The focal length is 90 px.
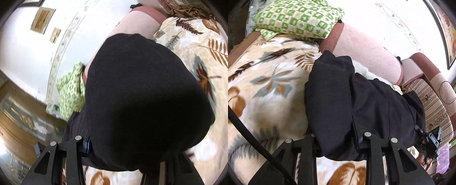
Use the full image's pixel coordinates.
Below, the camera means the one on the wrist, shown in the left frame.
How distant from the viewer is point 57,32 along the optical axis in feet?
1.815

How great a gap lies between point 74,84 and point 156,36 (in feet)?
2.090

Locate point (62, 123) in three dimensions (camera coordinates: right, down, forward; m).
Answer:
(-0.777, 0.386, 1.163)

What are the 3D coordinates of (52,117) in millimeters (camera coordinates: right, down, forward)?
(-929, 302, 1094)

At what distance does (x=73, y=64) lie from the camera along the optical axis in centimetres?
81.4

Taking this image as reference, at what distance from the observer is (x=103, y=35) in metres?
0.631

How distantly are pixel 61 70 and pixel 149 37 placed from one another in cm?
92.5

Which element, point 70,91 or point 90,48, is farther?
point 90,48

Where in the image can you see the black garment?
[142,99]

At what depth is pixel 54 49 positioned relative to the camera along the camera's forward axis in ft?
2.201

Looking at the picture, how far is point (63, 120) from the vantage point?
3.889 feet

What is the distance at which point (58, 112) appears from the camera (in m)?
1.065

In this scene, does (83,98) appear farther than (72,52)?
No

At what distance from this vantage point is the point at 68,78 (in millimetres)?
829

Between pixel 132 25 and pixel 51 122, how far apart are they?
1.477m

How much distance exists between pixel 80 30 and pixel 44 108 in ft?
3.962

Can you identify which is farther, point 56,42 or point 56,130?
point 56,130

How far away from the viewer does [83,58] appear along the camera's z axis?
0.782 metres
